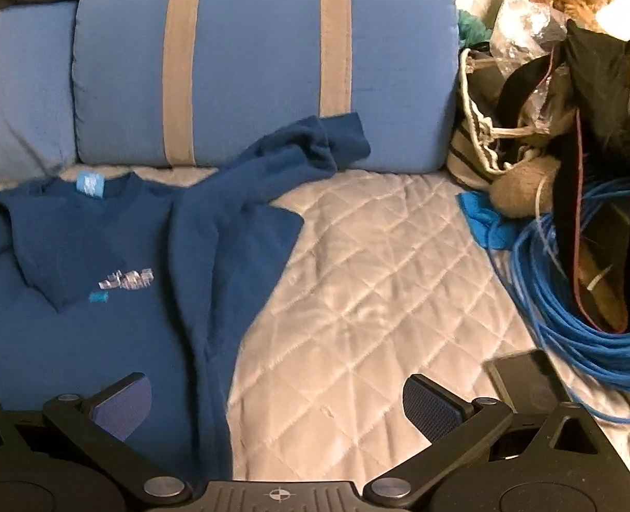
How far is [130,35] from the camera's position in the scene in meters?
0.455

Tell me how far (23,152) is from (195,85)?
313 millimetres

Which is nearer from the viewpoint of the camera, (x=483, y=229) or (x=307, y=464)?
(x=307, y=464)

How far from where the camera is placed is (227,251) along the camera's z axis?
1.252 ft

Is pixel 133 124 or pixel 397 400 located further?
pixel 133 124

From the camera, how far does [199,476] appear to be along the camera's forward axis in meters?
0.209

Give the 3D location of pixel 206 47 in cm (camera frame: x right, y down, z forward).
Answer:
(-14.3, -29.3, 47.1)

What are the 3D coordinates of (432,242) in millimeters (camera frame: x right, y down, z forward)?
(142, -18, 454)

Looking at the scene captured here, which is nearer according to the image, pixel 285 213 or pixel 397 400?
pixel 397 400

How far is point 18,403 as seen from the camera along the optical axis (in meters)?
0.231

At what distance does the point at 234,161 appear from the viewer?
0.507 metres

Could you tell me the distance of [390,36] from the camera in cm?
48.0

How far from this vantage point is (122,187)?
0.483 metres

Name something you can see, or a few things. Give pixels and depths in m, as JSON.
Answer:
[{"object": "small white logo", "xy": [125, 278], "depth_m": 0.365}, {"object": "dark phone", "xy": [526, 382], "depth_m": 0.298}, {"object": "quilted grey bed cover", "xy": [386, 284], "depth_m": 0.389}, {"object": "dark blue sweatshirt", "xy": [24, 314], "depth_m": 0.307}]

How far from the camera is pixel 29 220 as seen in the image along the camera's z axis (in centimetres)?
34.5

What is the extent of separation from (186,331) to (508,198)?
0.424m

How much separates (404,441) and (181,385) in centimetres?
17.2

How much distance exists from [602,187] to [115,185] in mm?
644
